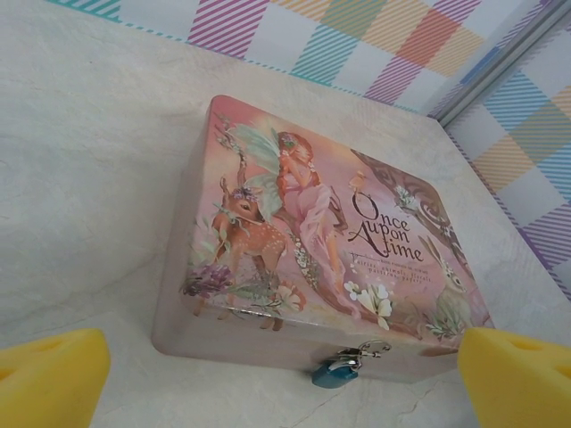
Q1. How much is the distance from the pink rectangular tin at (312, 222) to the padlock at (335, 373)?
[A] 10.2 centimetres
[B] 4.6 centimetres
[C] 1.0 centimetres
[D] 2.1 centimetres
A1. A

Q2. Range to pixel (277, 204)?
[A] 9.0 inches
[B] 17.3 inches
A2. A

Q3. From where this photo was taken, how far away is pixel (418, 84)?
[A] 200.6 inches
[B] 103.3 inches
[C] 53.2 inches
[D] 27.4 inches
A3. D

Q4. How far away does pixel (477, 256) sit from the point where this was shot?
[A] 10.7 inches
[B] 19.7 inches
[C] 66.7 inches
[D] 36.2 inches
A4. B

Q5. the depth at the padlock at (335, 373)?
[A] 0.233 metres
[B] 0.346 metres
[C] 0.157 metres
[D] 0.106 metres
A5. A

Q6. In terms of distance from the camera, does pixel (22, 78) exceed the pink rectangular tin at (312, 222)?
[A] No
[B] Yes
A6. B

